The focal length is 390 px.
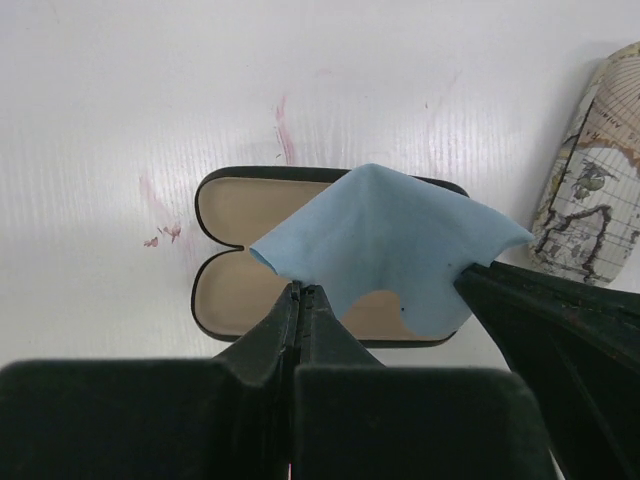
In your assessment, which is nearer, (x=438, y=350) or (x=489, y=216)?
(x=489, y=216)

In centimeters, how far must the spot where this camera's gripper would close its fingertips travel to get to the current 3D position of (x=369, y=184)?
5.2

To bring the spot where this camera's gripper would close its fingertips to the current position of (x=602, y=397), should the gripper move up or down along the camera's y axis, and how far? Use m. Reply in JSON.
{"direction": "down", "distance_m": 0.024}

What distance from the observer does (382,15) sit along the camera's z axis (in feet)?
0.809

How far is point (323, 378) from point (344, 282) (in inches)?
5.12

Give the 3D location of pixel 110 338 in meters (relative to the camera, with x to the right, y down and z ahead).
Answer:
(-0.140, 0.062, 0.256)

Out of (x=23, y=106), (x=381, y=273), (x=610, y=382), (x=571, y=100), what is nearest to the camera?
(x=610, y=382)

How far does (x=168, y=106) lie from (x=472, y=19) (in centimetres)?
20.3

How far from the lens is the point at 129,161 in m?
0.244

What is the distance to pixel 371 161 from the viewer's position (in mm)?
257

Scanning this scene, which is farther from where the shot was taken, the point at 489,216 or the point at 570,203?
the point at 570,203

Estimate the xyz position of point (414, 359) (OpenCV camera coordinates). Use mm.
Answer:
(65, 81, 275)

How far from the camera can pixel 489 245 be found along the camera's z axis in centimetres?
13.3

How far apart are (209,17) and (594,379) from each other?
264 millimetres

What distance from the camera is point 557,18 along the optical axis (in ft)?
0.839

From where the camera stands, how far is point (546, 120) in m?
0.263

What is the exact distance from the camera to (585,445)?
4.66 inches

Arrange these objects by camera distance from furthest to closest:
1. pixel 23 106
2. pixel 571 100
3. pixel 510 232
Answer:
pixel 571 100 → pixel 23 106 → pixel 510 232

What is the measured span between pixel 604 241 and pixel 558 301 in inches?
6.25

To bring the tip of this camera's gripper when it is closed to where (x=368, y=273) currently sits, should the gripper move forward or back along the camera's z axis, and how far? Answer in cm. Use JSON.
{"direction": "forward", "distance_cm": 2.1}

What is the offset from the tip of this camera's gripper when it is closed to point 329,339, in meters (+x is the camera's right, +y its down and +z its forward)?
(0.008, 0.003, -0.058)

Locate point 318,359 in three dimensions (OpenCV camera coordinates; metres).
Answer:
(-0.001, 0.023, 0.079)

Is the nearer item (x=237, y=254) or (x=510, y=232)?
(x=510, y=232)

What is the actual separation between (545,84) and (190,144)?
23.8cm

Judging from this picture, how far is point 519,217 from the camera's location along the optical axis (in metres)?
0.270

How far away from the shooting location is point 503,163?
0.264 metres

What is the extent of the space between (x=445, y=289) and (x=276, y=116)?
15.7 centimetres
